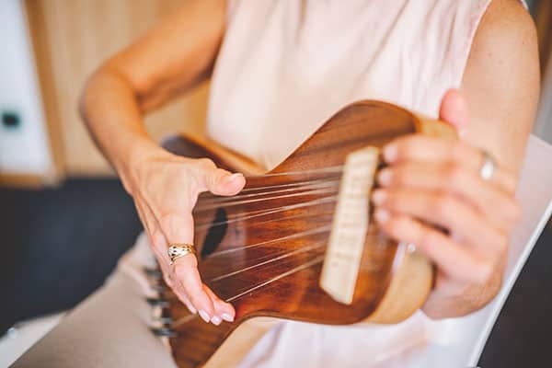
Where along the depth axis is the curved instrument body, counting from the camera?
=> approximately 61.3cm
